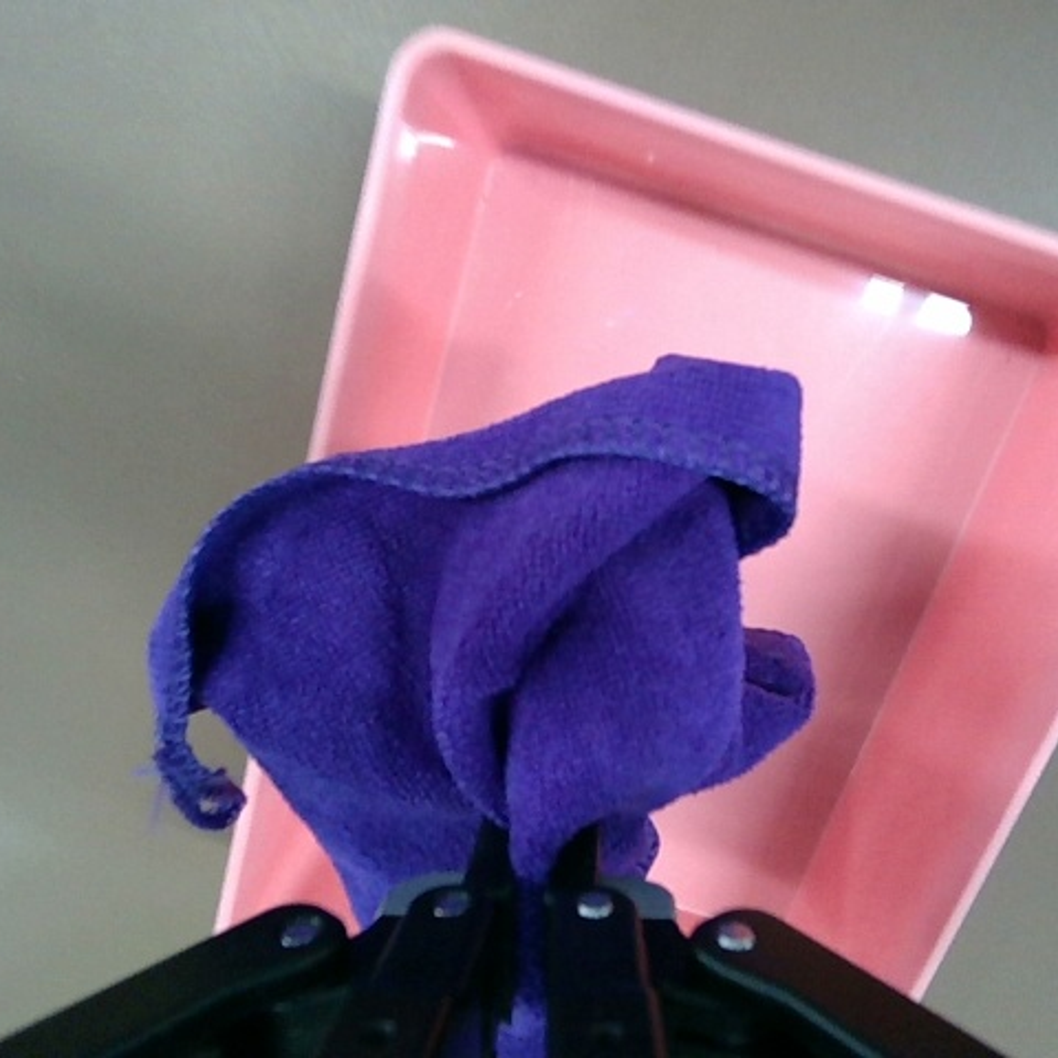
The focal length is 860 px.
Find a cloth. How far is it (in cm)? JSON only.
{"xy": [490, 664], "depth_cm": 12.9}
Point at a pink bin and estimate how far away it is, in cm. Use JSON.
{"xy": [622, 263], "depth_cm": 32.1}
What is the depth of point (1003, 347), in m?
0.33
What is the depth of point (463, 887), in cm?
12.4
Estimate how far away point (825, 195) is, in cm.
23.7
